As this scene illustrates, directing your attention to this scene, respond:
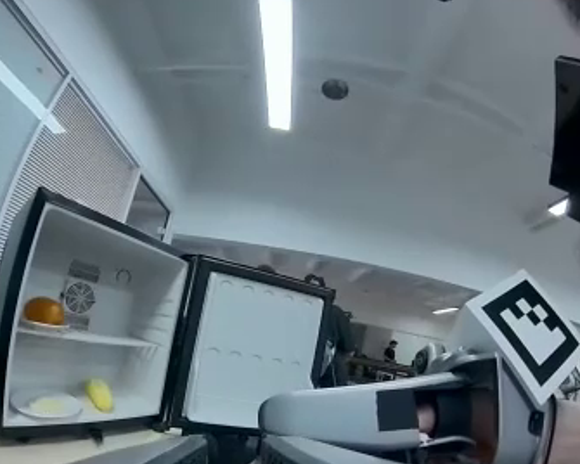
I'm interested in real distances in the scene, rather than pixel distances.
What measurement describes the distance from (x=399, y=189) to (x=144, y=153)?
113.43 inches

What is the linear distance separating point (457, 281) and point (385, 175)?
153.2cm

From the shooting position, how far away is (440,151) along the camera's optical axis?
3.15 meters

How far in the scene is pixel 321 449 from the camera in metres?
0.08

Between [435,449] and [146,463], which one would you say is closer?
[146,463]

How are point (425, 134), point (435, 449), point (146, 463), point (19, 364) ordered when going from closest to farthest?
1. point (146, 463)
2. point (435, 449)
3. point (19, 364)
4. point (425, 134)

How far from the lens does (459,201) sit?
10.986 ft

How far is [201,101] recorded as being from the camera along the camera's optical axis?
2.82 metres

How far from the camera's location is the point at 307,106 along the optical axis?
9.556ft

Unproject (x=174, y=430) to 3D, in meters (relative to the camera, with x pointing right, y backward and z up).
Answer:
(-0.275, -0.477, -0.484)

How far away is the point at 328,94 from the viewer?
1.97 metres

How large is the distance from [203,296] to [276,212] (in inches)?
100.13

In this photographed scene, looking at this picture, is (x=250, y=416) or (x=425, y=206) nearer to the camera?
(x=250, y=416)

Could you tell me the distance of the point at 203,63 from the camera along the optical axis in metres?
2.31

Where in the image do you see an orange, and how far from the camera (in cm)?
[44, 312], 34.9 cm

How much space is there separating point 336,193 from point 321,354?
2718mm

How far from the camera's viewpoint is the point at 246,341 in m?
0.61

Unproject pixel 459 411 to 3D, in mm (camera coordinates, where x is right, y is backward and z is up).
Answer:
(88, -102, -80)
